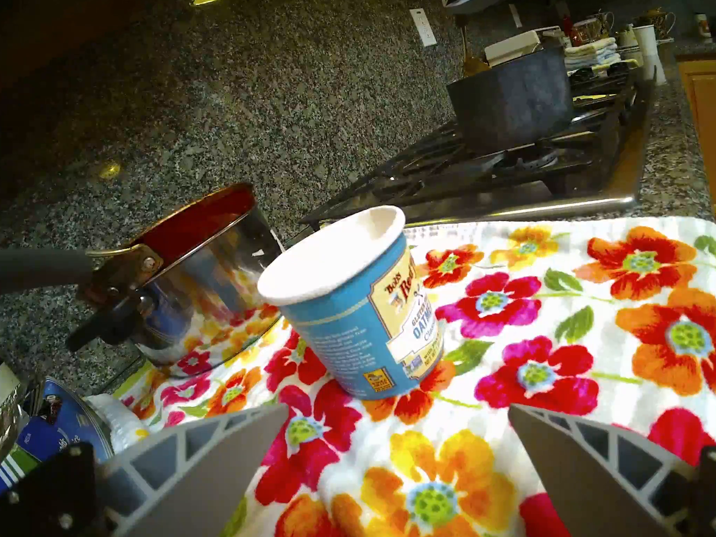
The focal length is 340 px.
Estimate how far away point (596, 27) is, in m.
1.072
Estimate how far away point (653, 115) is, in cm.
39.9
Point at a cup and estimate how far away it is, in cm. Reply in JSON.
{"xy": [361, 308], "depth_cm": 15.3}
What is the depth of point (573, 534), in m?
0.075
